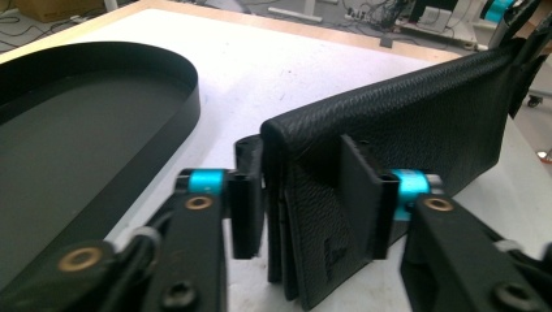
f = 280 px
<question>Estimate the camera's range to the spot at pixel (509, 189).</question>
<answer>215 mm</answer>
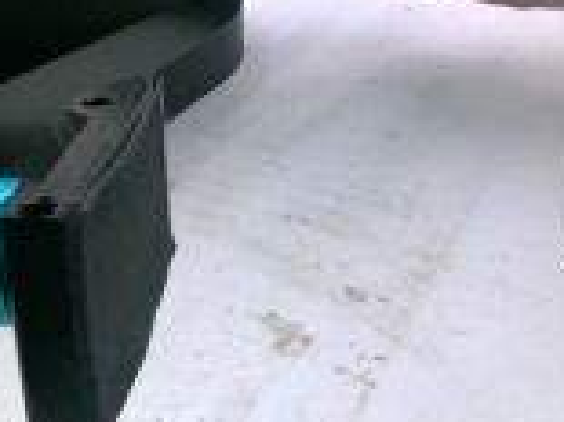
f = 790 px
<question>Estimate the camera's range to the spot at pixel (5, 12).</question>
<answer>361 mm</answer>
